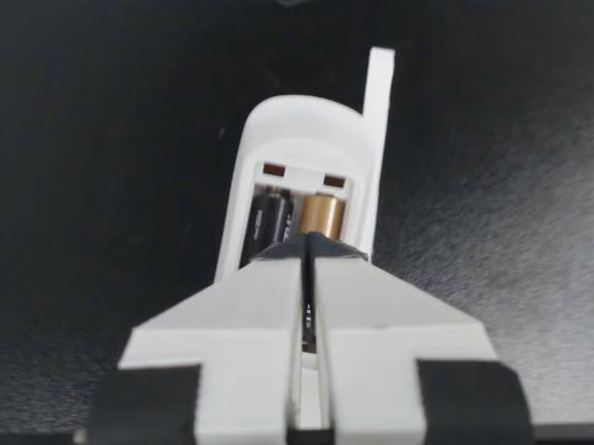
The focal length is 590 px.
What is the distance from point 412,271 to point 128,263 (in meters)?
0.114

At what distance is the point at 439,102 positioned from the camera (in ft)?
0.795

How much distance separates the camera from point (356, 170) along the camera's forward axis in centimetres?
20.5

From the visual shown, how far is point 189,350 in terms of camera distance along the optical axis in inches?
2.50

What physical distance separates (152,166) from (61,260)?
0.053 m

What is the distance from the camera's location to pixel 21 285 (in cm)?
23.7

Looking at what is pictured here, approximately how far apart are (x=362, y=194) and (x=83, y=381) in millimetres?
135

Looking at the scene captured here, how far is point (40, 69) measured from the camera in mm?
238

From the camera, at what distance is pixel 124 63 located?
239 millimetres

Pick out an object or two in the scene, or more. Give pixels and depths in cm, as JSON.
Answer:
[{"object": "thin white strip", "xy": [381, 74], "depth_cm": 23.8}]

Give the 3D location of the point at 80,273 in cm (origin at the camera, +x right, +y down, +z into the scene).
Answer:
(-9.5, 2.2, 23.8)

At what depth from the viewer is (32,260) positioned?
0.238 m

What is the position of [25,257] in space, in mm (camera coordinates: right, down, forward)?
(-117, 15, 238)

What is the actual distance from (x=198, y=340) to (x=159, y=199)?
0.601 ft

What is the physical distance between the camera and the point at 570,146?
0.243 m
